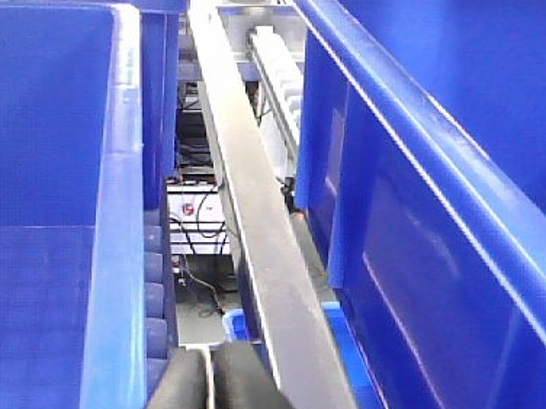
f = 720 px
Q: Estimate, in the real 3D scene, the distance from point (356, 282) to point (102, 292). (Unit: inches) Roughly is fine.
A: 10
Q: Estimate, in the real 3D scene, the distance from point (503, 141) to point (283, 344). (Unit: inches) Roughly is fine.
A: 11
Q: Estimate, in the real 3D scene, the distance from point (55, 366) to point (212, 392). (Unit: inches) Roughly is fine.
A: 11
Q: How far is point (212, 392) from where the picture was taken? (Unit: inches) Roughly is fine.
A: 4
